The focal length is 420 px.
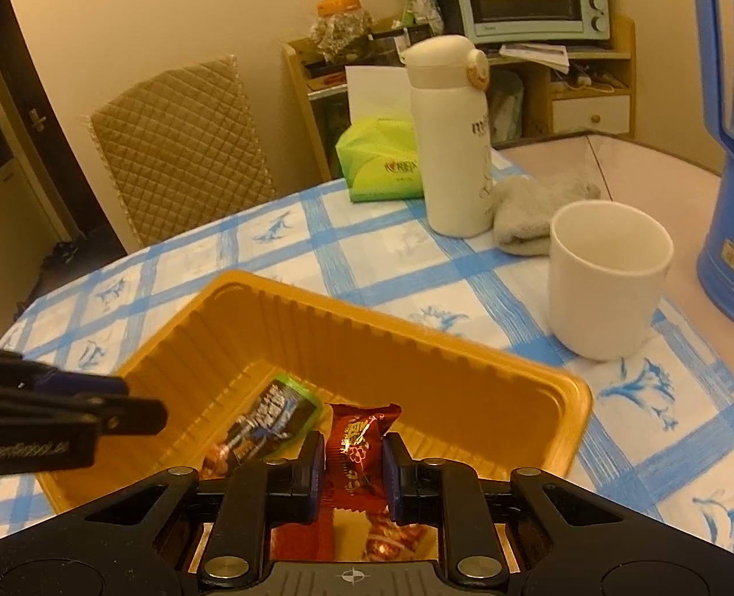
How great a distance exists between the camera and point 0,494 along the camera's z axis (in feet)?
0.882

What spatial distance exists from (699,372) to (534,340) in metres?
0.132

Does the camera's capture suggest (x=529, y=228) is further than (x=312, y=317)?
Yes

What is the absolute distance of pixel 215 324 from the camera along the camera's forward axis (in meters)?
0.313

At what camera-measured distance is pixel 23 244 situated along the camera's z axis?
2.168m

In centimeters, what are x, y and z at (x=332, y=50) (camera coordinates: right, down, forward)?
(-8.1, -62.3, 95.2)

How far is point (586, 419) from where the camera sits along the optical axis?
169 mm

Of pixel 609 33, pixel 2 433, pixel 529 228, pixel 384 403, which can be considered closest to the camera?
pixel 2 433

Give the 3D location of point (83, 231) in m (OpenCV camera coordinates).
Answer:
(-2.156, -0.564, 2.775)

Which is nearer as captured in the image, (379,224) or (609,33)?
(379,224)

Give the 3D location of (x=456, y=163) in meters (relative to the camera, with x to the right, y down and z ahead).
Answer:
(0.079, -0.120, 0.365)

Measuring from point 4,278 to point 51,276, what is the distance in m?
0.392

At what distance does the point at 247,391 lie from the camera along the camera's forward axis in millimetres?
313

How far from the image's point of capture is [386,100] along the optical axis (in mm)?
449

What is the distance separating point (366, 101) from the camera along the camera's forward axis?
459 millimetres

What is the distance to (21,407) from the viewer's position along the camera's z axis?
11.0cm

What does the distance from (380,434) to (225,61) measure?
1.093 metres

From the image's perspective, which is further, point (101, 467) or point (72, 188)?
point (72, 188)

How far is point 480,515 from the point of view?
0.224ft

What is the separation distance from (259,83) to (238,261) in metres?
0.920

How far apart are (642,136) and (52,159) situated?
3.388m

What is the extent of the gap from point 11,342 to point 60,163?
279.9 centimetres

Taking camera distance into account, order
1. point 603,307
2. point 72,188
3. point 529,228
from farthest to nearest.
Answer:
point 72,188
point 529,228
point 603,307
